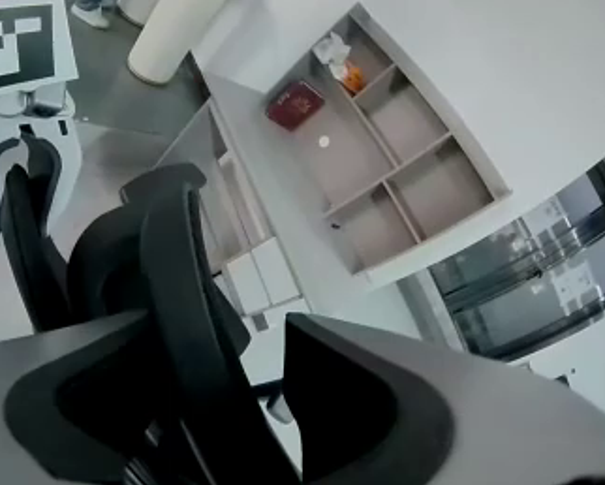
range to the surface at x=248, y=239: 1339 mm
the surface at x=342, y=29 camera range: 983 mm
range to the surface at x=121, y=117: 1045 mm
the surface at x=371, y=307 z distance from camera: 2765 mm
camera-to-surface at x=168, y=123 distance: 1264 mm
